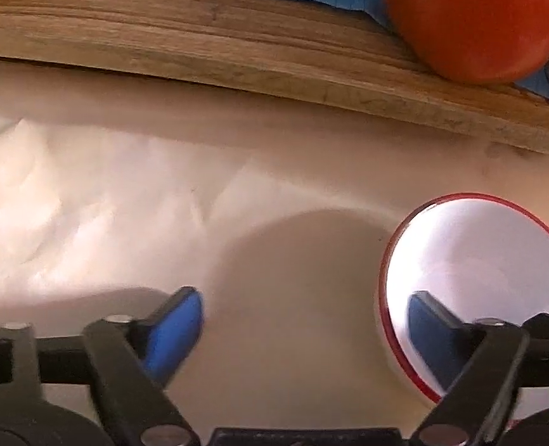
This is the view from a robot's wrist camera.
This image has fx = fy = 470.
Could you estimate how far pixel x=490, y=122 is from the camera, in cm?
15.5

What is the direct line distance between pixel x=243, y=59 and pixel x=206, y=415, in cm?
11.9

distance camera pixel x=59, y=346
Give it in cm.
9.6

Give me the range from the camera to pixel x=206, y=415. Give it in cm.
15.0

